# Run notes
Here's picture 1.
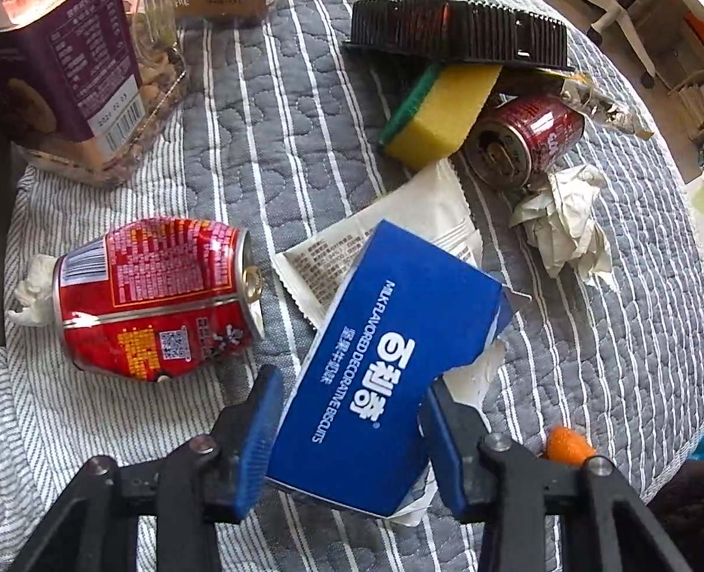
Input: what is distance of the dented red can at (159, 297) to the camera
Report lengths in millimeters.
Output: 128
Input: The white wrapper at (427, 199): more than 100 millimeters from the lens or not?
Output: yes
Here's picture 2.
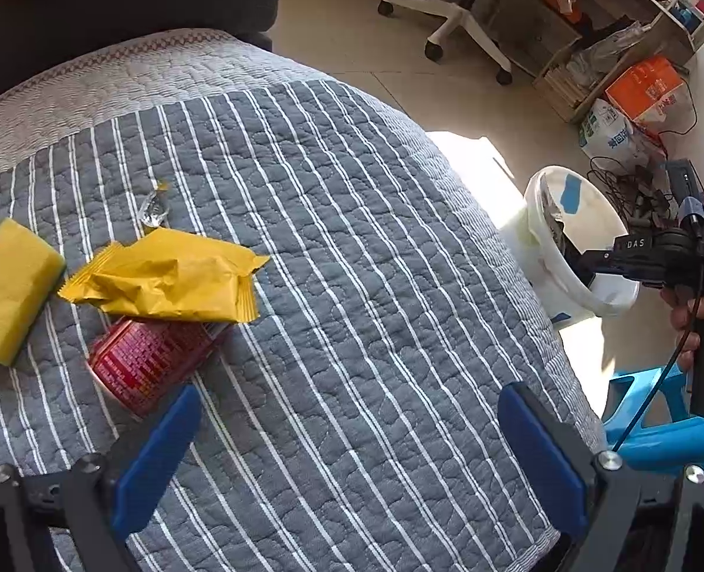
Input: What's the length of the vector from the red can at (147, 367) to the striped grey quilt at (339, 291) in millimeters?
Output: 143
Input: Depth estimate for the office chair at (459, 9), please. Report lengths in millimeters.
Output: 1022
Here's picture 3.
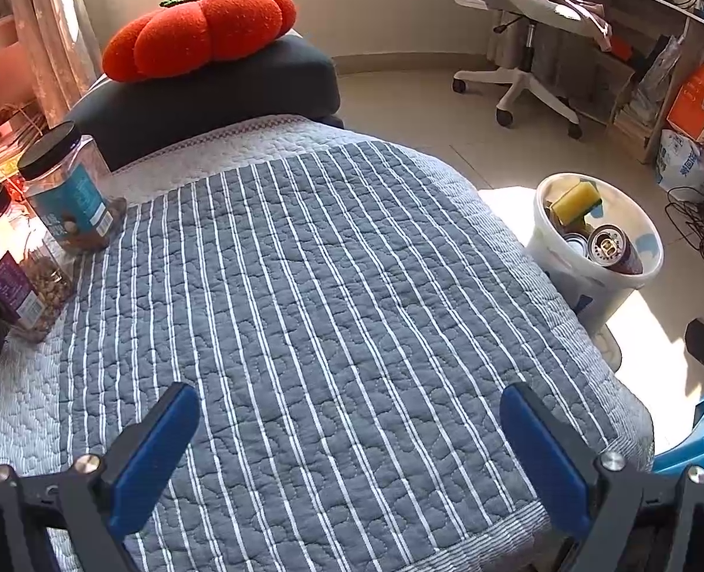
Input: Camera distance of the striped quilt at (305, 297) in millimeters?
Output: 345
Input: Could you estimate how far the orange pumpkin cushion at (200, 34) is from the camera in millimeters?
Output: 411
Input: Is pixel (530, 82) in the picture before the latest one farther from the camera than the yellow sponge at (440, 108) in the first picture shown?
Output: yes
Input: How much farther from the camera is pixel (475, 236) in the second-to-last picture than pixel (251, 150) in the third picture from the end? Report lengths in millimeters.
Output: 139
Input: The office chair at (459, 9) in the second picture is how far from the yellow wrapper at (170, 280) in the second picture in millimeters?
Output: 1433
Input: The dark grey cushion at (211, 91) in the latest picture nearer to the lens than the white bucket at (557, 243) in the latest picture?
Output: no
